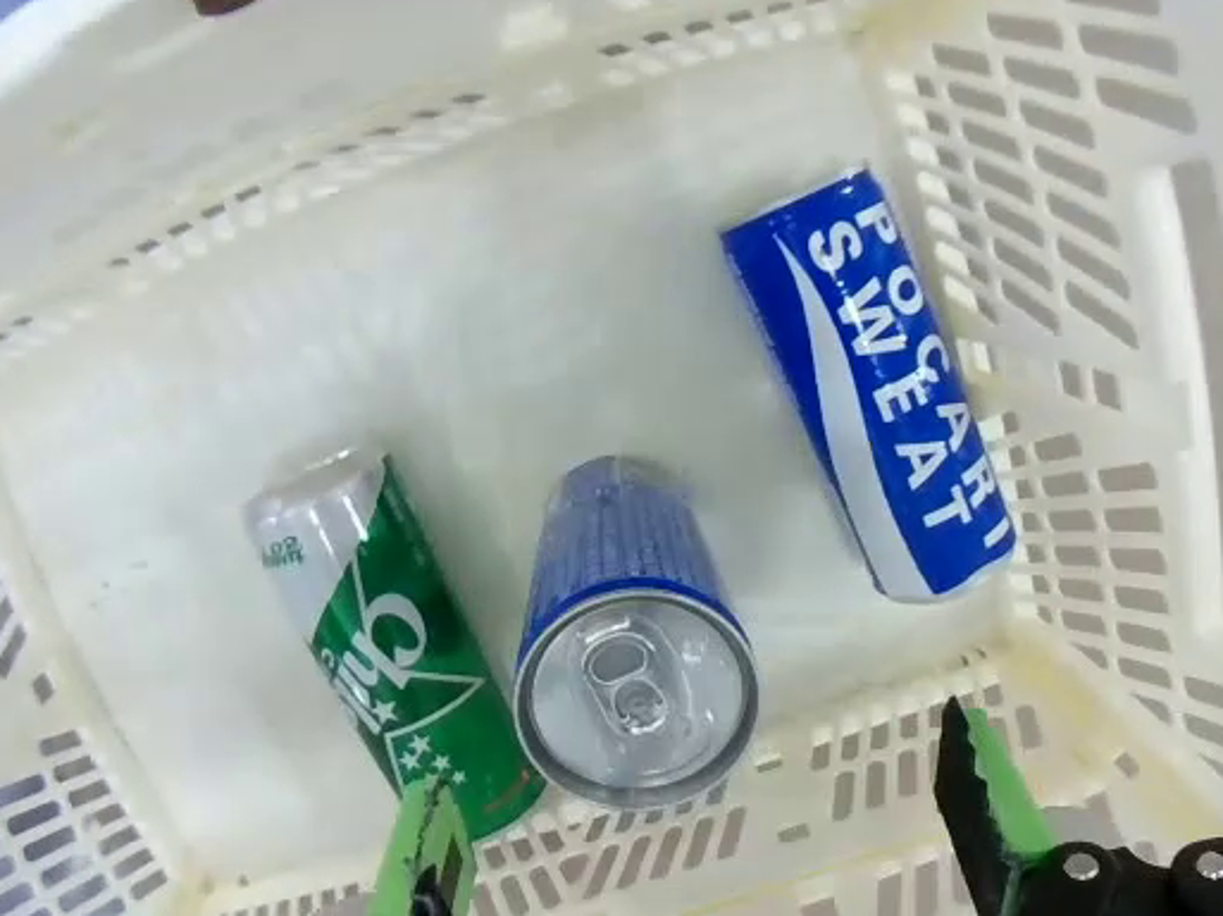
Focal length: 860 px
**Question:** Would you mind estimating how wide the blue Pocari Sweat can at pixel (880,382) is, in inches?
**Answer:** 1.9 inches or so.

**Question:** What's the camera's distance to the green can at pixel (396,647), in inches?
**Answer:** That's 10.2 inches.

